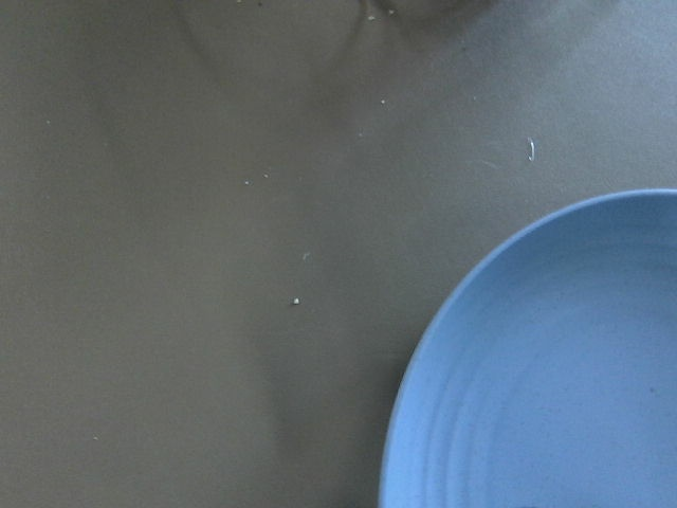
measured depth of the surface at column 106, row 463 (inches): 6.9
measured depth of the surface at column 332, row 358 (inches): 7.5
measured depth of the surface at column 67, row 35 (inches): 8.1
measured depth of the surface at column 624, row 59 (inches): 9.0
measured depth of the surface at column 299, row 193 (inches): 7.9
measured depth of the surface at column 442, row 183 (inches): 8.2
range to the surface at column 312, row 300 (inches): 7.6
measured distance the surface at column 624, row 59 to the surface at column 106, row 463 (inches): 11.0
